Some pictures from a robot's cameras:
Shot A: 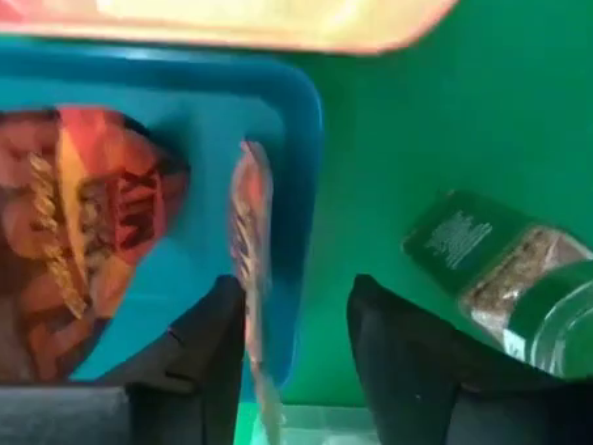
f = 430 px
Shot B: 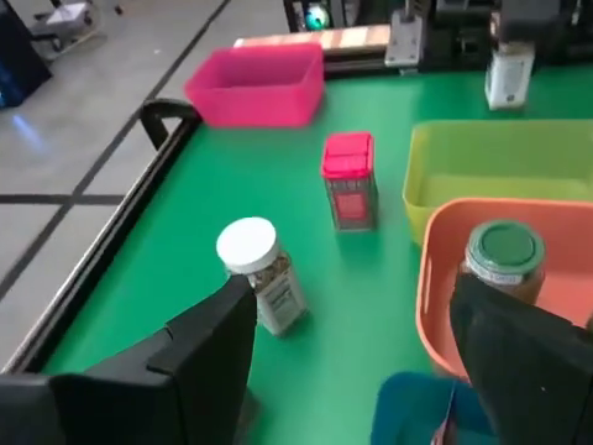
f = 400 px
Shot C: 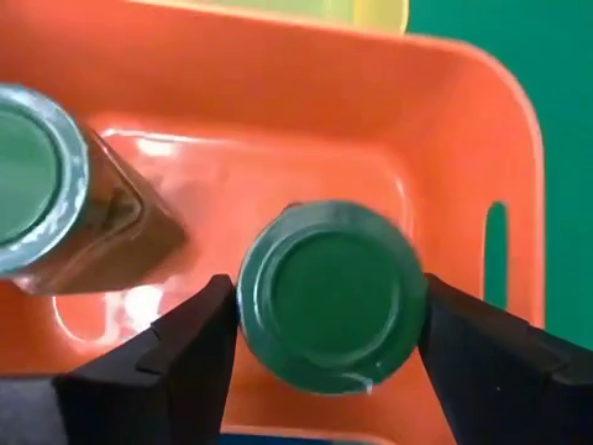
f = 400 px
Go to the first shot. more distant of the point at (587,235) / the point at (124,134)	the point at (587,235)
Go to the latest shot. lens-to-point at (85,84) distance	17.4 centimetres
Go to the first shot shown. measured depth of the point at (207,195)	21.3 centimetres
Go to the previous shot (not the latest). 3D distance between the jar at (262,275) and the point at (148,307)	18.7 centimetres
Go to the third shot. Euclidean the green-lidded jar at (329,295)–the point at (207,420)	3.5 centimetres
